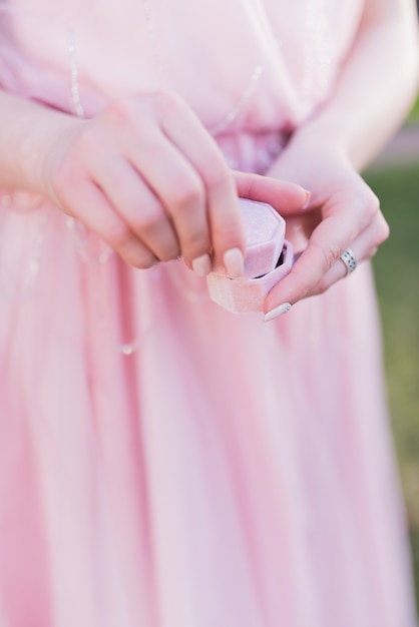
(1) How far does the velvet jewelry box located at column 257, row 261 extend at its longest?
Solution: 56 mm
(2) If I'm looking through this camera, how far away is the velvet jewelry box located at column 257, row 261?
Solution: 566 mm
